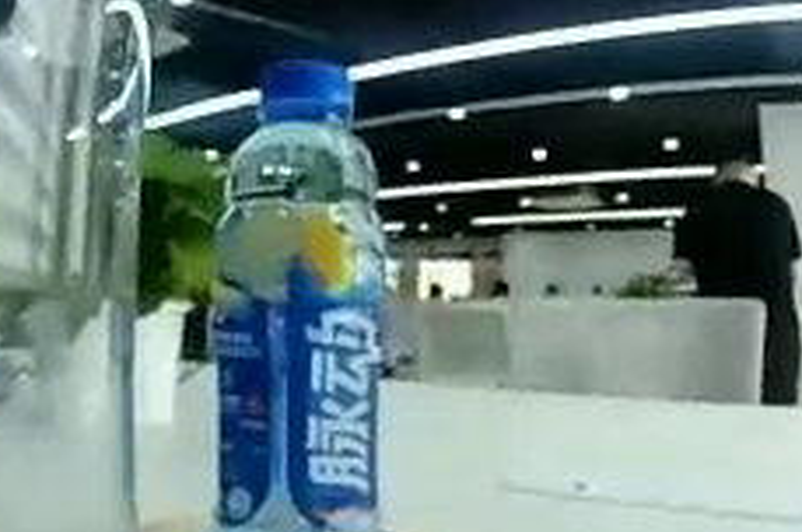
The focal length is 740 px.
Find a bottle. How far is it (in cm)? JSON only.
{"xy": [295, 239], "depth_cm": 27.3}
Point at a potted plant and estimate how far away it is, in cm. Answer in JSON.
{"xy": [180, 187], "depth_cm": 66.7}
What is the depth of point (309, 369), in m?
0.272
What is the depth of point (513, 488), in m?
0.523
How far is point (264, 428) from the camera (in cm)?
27.6
